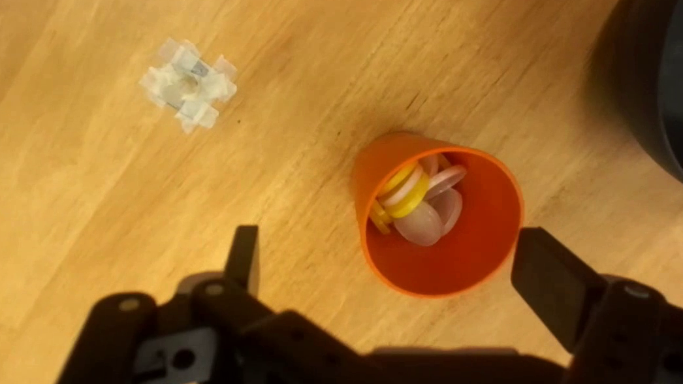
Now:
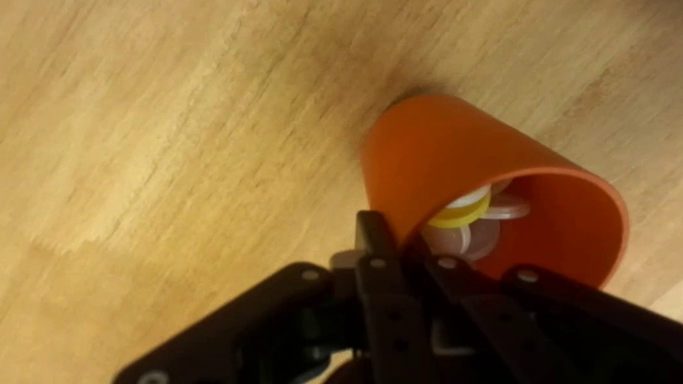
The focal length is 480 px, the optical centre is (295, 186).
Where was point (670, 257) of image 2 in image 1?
hidden
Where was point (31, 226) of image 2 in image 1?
hidden
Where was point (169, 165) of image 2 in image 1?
hidden
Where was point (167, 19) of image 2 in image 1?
[254, 152]
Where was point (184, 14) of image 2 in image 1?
[266, 148]
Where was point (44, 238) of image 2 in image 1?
hidden
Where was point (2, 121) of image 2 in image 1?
[131, 218]
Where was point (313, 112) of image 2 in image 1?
[351, 214]
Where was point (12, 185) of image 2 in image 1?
[129, 264]
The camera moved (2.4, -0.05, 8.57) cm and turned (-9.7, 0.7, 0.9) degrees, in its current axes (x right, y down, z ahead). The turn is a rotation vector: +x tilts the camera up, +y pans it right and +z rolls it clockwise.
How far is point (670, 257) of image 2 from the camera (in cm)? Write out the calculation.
In image 1: hidden, so can't triangulate
Depth by eye ≈ 28.8 cm
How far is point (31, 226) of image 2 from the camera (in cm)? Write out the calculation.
In image 1: hidden, so can't triangulate
Depth by eye ≈ 24.2 cm
